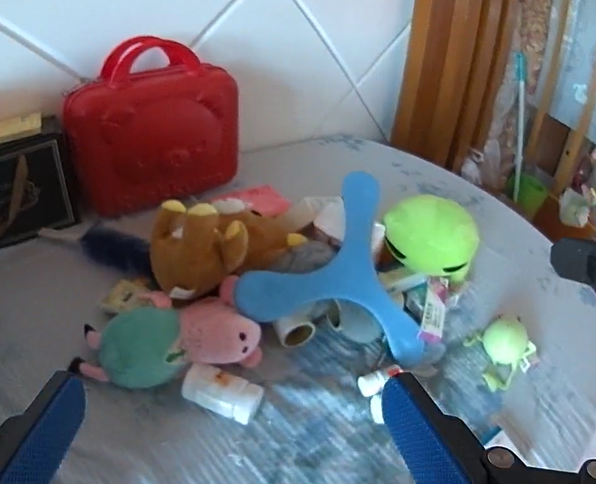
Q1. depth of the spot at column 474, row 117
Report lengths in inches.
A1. 47.4 in

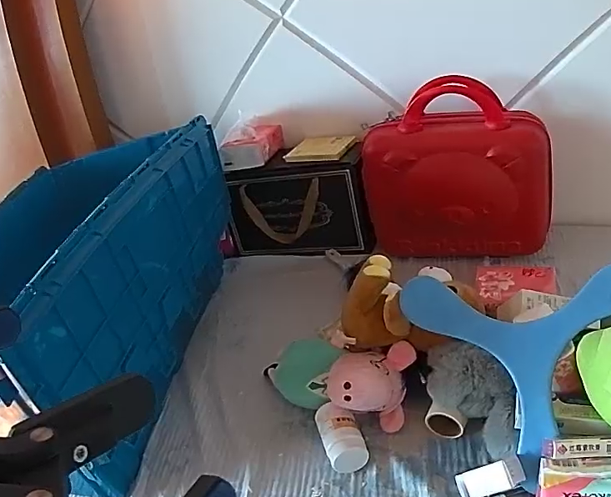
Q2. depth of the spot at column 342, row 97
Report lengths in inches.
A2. 36.3 in

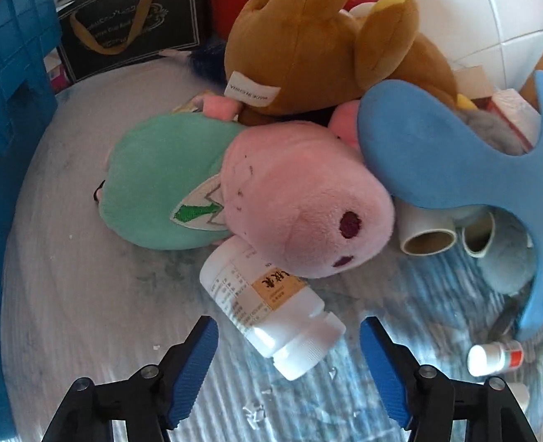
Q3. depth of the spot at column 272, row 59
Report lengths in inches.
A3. 4.2 in

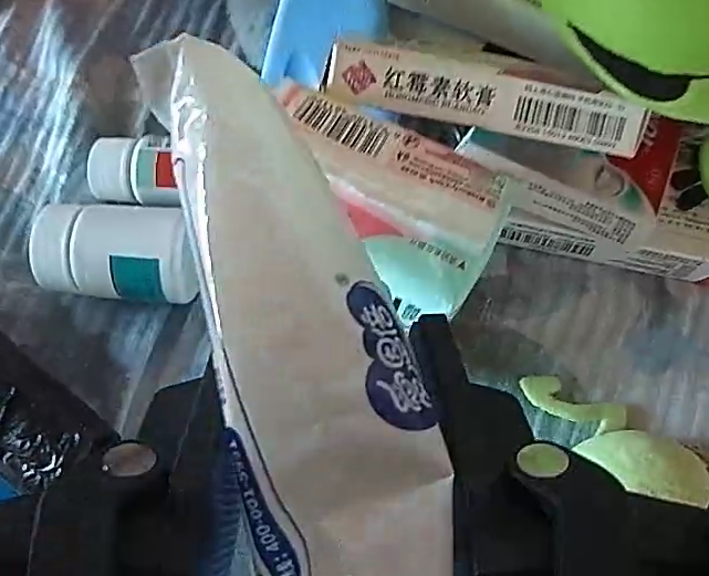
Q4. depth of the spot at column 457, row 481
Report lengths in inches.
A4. 3.4 in

